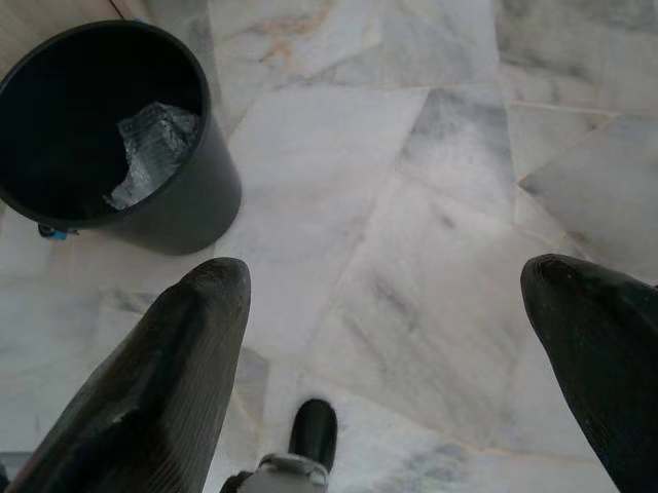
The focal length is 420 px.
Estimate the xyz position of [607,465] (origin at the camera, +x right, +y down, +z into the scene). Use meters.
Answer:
(0.051, 0.040, 0.076)

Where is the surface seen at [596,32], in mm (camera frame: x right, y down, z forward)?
(526, -409, 812)

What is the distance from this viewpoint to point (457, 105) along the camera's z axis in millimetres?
781

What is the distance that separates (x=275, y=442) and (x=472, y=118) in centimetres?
66.6

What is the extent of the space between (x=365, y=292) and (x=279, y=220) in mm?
201

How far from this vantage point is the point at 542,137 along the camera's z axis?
2.510ft

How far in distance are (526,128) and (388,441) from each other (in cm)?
60.2

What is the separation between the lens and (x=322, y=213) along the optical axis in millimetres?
752

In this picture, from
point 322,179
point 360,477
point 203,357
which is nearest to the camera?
point 203,357

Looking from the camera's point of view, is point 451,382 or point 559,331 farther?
point 451,382

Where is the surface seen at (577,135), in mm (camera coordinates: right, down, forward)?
(461, -197, 766)

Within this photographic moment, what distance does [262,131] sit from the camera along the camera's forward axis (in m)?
0.794

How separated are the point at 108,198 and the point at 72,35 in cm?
24.4

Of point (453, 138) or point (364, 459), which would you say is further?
point (453, 138)

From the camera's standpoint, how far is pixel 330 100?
31.43 inches

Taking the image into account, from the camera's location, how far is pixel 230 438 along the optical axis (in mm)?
686

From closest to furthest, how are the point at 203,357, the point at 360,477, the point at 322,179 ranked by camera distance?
the point at 203,357 → the point at 360,477 → the point at 322,179

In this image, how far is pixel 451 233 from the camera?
0.735 meters

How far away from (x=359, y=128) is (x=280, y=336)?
15.90 inches

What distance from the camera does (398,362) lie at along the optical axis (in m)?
0.690

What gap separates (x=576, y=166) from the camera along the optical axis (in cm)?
75.4

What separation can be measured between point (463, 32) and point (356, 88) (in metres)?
0.237
